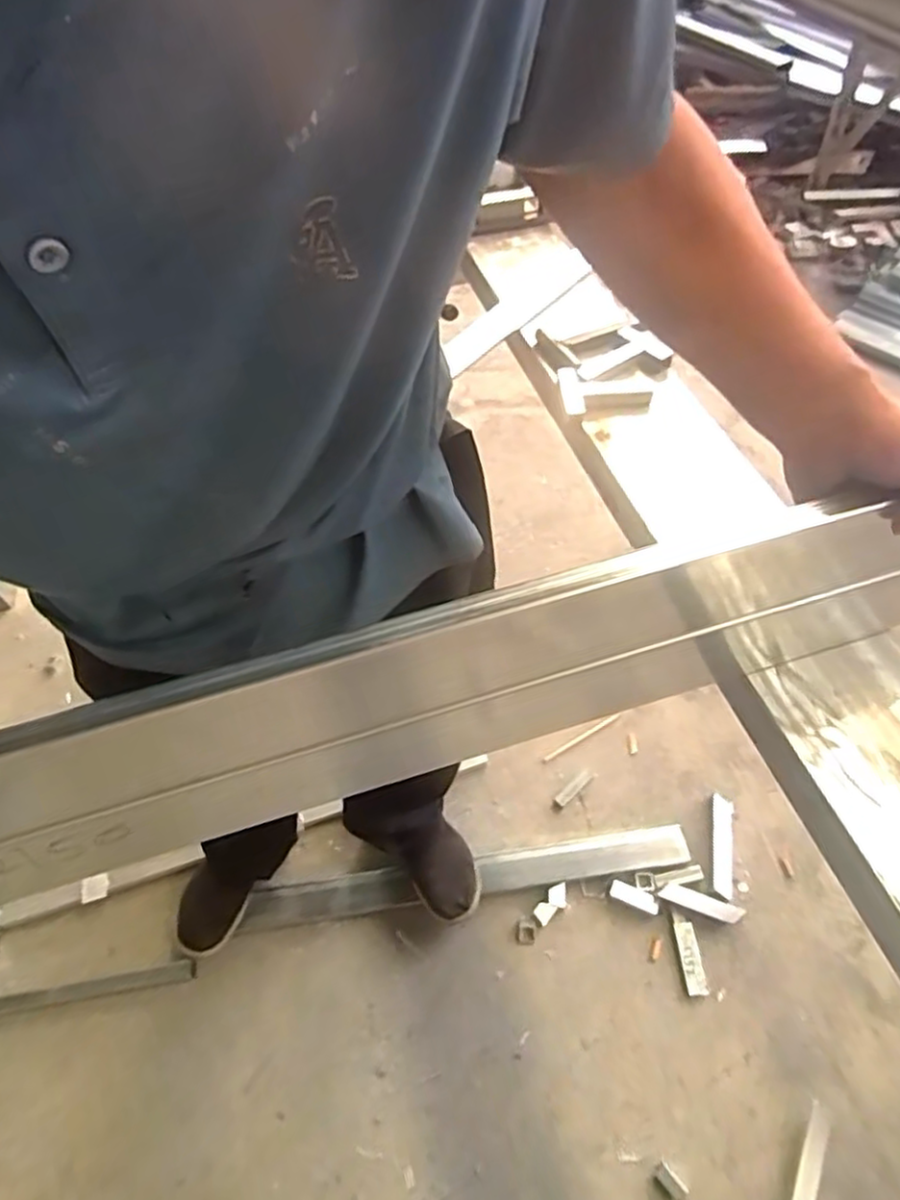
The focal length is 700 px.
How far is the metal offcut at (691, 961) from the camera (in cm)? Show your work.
Edge pixels: (681, 918), (699, 997)
Real span ≈ 12.7 cm
Span in pixels = √((699 - 681)² + (997 - 918)²) = 81 px
Depth = focal length × real span / span in pixels = 700 × 12.7 / 81 = 109.8 cm
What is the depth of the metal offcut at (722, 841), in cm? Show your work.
Edge pixels: (723, 797), (722, 898)
Real span ≈ 17.2 cm
Span in pixels = √((723 - 722)² + (898 - 797)²) = 101 px
Depth = focal length × real span / span in pixels = 700 × 17.2 / 101 = 119.2 cm
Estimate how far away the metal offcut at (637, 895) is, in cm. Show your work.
Edge pixels: (610, 887), (659, 907)
Real span ≈ 8.6 cm
Span in pixels = √((659 - 610)² + (907 - 887)²) = 53 px
Depth = focal length × real span / span in pixels = 700 × 8.6 / 53 = 113.6 cm
